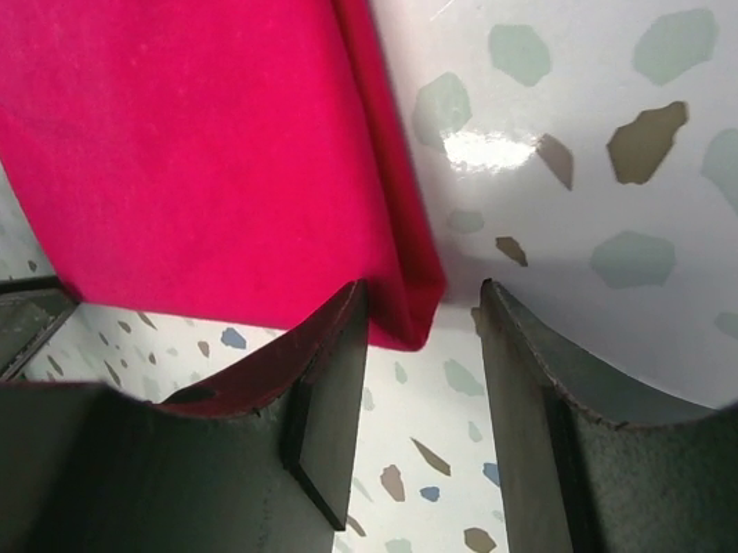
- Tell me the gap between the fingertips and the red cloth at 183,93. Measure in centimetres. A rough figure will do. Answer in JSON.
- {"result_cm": 10}
